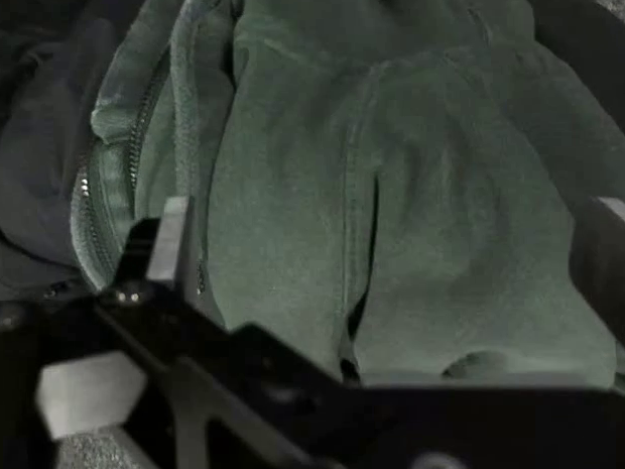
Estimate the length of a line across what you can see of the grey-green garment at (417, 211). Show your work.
True size: about 23.8 cm
Edges: (141, 12), (616, 354)
Apparent size = sqrt((616 - 141)^2 + (354 - 12)^2) = 585 px
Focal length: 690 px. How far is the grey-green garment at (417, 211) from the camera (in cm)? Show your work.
Depth = focal length * true size / apparent size = 690 * 23.8 / 585 = 28.1 cm
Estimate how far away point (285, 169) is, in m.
0.262
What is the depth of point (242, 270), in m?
0.272
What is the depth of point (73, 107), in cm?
30.4
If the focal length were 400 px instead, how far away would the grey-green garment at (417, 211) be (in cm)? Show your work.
Depth = focal length * true size / apparent size = 400 * 23.8 / 585 = 16.3 cm
